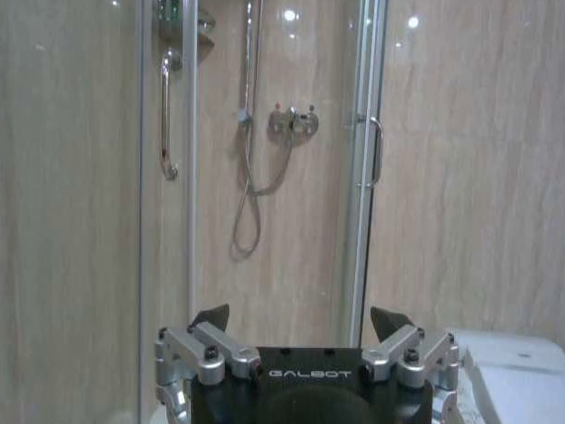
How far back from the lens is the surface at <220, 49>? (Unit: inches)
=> 50.0 in
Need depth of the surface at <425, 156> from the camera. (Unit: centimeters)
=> 125.2 cm
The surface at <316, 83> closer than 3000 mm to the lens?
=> yep
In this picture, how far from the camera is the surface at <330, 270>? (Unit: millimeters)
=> 1311 mm
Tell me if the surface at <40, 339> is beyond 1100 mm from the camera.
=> nope
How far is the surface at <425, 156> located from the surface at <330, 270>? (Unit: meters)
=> 0.542 m
